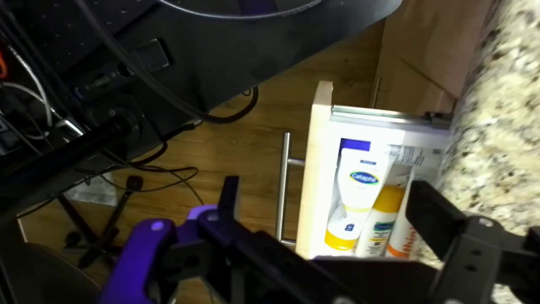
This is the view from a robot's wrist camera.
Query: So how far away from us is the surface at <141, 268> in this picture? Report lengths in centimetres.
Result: 8.7 centimeters.
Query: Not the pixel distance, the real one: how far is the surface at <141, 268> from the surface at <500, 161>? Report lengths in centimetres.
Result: 28.8 centimeters.
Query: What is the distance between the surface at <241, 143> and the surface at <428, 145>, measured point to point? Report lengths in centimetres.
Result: 94.4 centimeters.
